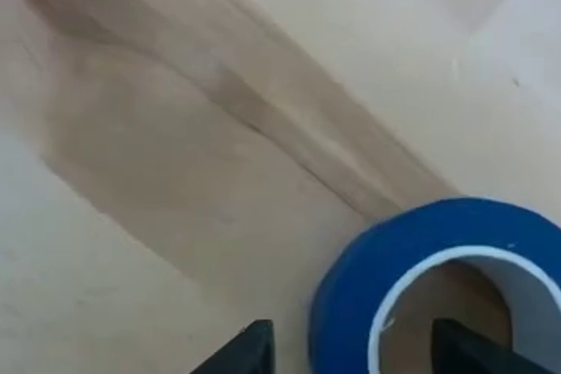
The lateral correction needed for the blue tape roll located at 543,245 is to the right.
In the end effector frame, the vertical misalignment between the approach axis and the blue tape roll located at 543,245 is 23 millimeters up.
